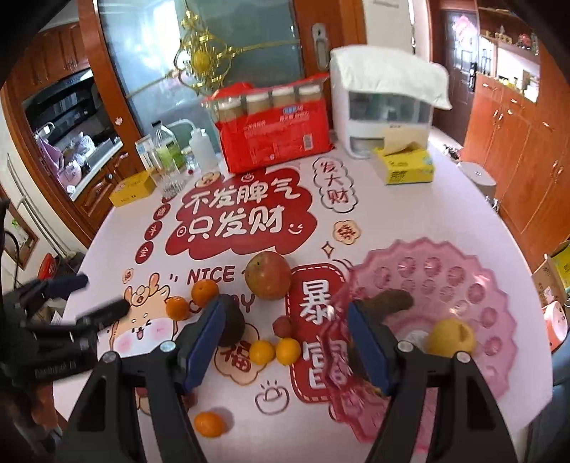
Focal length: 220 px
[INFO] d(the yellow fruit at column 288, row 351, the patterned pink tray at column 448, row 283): 24.5 cm
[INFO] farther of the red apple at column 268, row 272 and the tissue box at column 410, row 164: The tissue box
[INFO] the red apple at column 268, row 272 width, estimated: 6.5 cm
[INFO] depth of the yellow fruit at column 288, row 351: 24.4 cm
